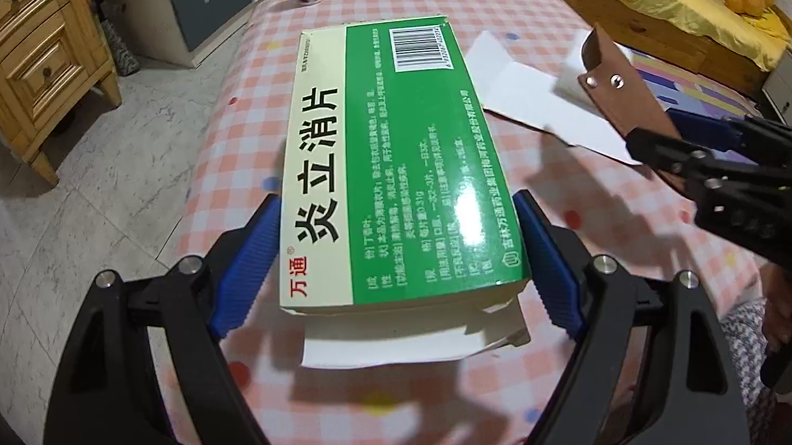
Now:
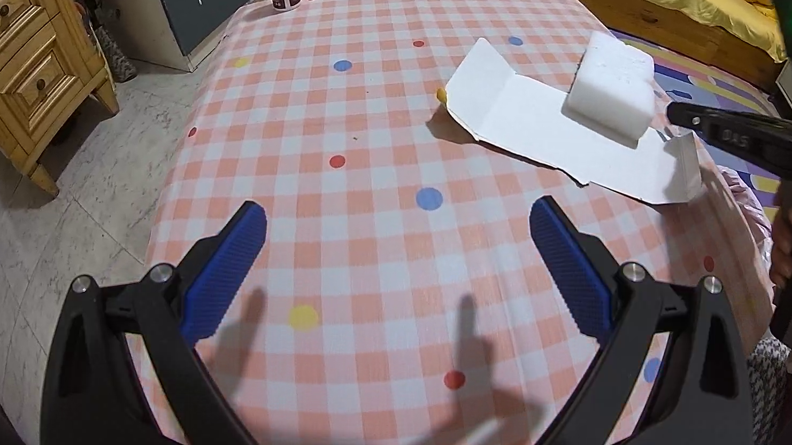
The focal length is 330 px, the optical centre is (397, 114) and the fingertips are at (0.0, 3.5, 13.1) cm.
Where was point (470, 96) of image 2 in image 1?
[475, 76]
